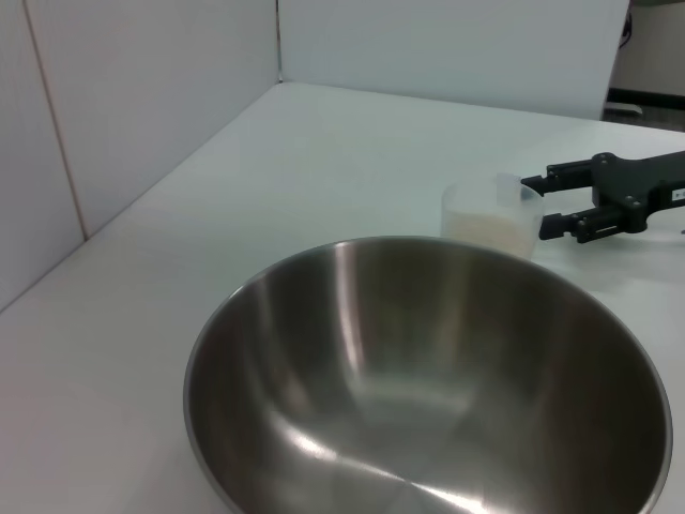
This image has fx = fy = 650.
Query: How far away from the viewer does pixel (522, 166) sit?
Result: 65.4 cm
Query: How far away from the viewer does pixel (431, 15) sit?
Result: 74.3 cm
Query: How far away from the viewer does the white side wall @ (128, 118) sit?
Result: 56.6 cm
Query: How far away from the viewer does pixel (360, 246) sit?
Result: 39.2 cm
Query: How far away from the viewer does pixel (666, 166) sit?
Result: 50.2 cm
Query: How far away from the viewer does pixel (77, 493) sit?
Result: 35.7 cm
